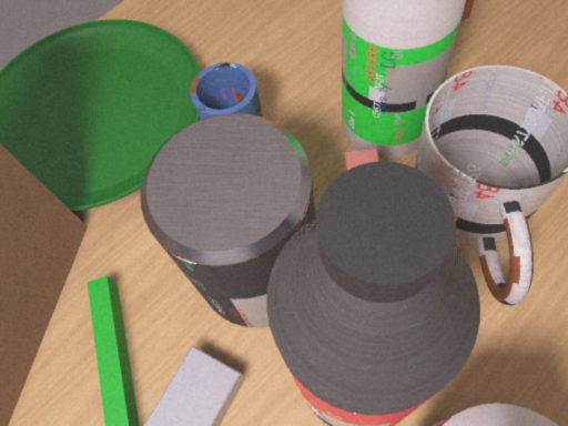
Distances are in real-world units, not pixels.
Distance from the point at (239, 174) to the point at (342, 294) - 9.9 cm
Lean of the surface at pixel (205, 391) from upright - 90 degrees
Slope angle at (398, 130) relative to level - 90 degrees
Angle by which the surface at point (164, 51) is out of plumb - 65 degrees
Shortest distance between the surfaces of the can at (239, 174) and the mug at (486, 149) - 6.2 cm
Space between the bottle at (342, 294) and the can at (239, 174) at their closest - 1.1 cm
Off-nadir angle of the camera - 27 degrees
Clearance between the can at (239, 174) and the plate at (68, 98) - 5.5 cm
